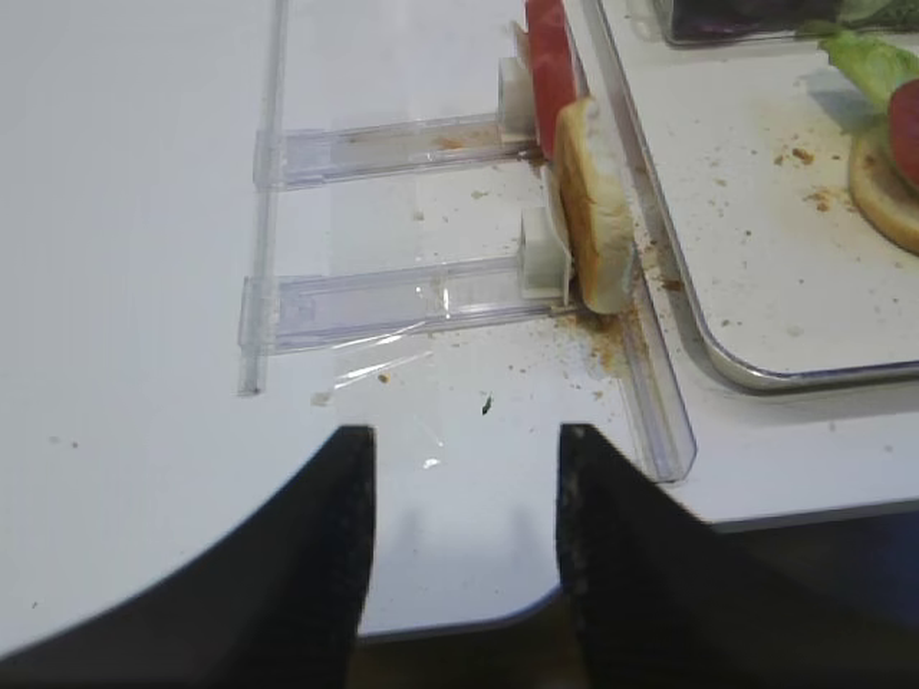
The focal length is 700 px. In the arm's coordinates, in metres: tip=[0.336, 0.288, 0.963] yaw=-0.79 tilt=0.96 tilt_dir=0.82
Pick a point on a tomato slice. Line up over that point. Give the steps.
Tomato slice: pixel (550, 58)
Spot straight below the gripper: (484, 632)
Gap right in the picture ≈ 0.038 m
Gap up in the picture ≈ 0.229 m
Picture right, in the arm's axes = (cos(yaw), sin(yaw)) = (cos(-0.79), sin(-0.79)) = (0.704, -0.710)
Picture up, in the arm's axes = (-sin(yaw), cos(yaw)) = (0.710, 0.704)
Move = gap right · picture right + gap up · picture up = 0.038 · (0.704, -0.710) + 0.229 · (0.710, 0.704) = (0.189, 0.134) m
Goal = tip + move = (0.336, 0.288) + (0.189, 0.134) = (0.525, 0.422) m
Distance to move = √(0.189² + 0.134²) = 0.232 m
Lined up before moving (within 0.02 m)? 0.232 ≥ 0.02, so no
